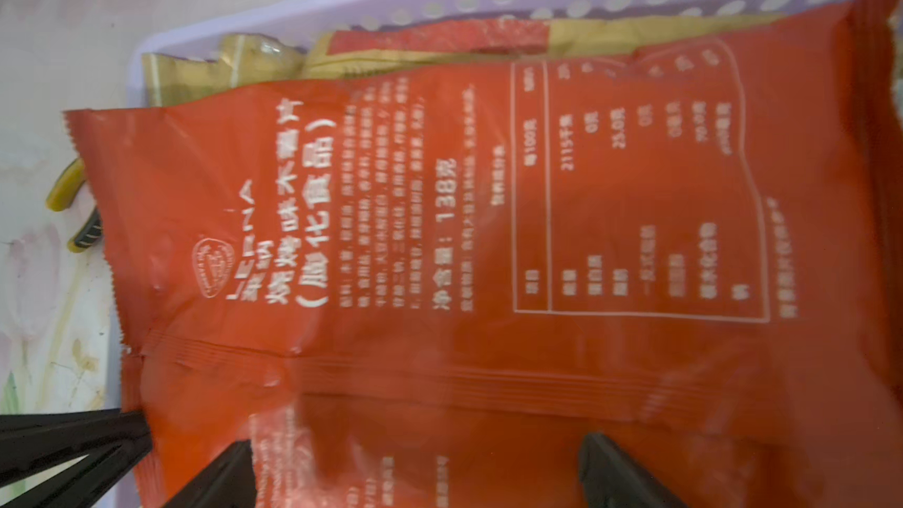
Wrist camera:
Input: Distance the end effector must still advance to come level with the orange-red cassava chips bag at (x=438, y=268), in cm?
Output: About 4.1 centimeters.
